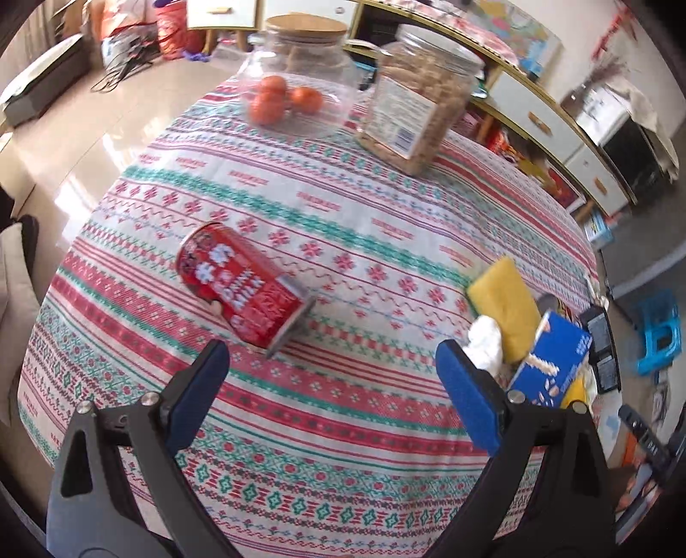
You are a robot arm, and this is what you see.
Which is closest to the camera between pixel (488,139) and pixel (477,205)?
Pixel (477,205) is nearer.
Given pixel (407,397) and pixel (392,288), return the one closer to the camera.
pixel (407,397)
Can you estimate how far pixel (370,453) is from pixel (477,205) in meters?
~0.296m
